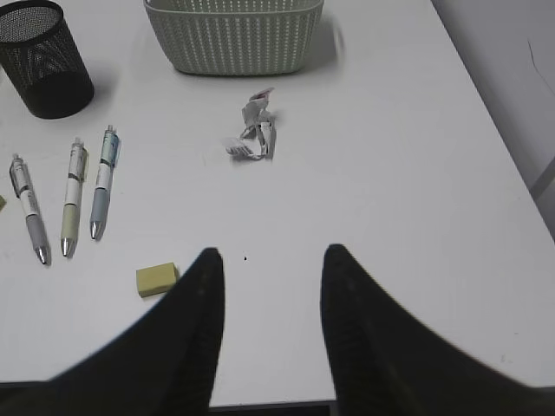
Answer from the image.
### How far apart sideways are the gripper tips and the basket at (206, 36), and in what direction? Use inches. Answer in JSON. Positive means right.
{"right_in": -2.7}

### Would you say the pen holder at (41, 61) is less than 35 inches from the gripper's fingertips? Answer in JSON.
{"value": true}

### I need to center on the eraser at (157, 279). Shift left or right? Answer in JSON.
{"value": "left"}

### How far ahead along the tool axis is the basket at (206, 36) from the TCP? Use inches. Answer in JSON.
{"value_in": 16.1}

